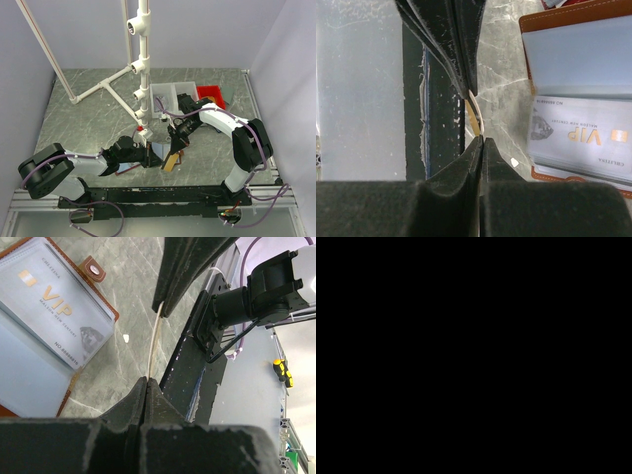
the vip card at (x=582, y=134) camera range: 7 in
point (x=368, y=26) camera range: 17 in
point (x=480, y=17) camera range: 5 in
